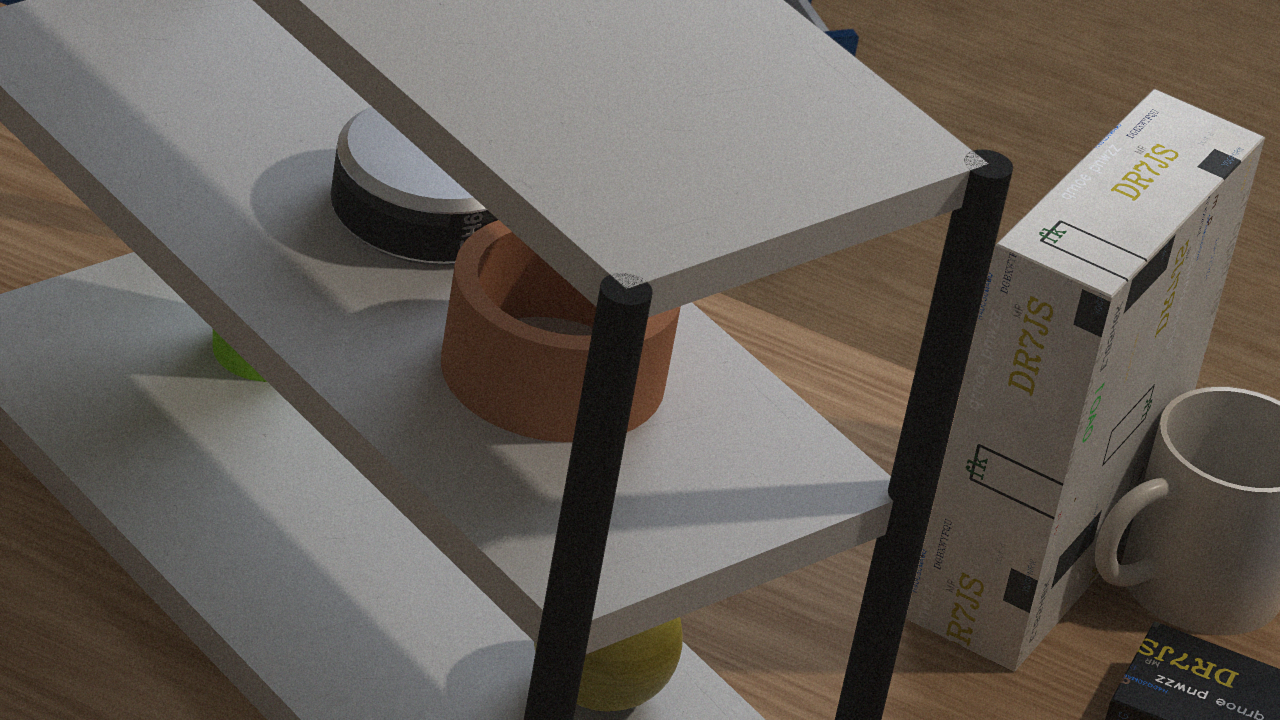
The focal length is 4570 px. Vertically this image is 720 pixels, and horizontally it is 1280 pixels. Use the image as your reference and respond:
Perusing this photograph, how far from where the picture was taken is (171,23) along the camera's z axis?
2078mm

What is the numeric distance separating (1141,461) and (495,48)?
477mm

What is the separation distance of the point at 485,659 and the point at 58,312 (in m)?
0.302

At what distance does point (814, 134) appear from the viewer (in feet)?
5.841

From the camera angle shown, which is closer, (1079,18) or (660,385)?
(660,385)

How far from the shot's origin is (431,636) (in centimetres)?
202.2

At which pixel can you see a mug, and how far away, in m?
(1204,516), 2.095 m

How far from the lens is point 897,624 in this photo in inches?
75.30

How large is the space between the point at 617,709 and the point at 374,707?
0.105 meters

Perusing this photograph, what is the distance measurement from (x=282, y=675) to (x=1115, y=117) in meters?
2.302

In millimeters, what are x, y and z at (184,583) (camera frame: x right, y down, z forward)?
(-202, 99, 2025)

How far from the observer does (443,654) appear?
6.604 ft

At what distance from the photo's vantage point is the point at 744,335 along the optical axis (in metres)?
2.266

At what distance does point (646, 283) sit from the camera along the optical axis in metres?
1.685

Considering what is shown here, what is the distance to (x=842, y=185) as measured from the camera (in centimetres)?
175.5

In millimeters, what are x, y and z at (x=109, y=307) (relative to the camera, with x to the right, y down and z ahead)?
(-253, -25, 2178)

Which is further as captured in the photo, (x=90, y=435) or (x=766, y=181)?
(x=90, y=435)

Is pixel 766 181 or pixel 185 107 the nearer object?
pixel 766 181
